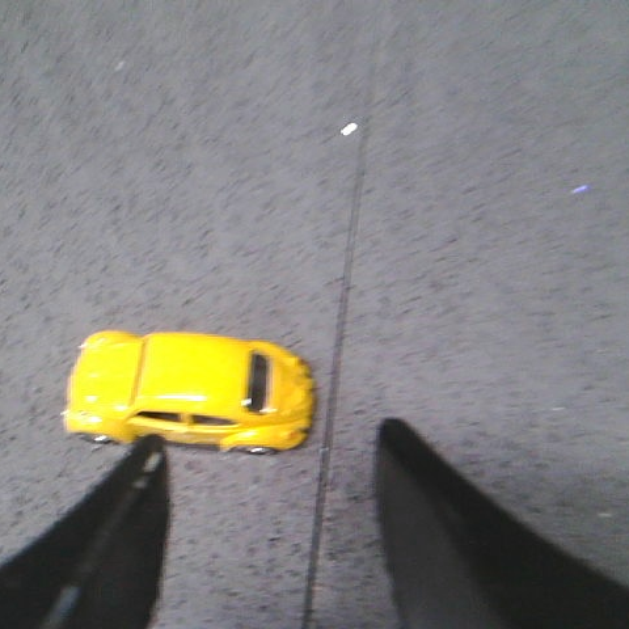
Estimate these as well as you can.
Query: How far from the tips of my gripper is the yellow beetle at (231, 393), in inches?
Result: 5.6 inches
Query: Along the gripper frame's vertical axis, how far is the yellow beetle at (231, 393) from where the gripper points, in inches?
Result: down 2.1 inches
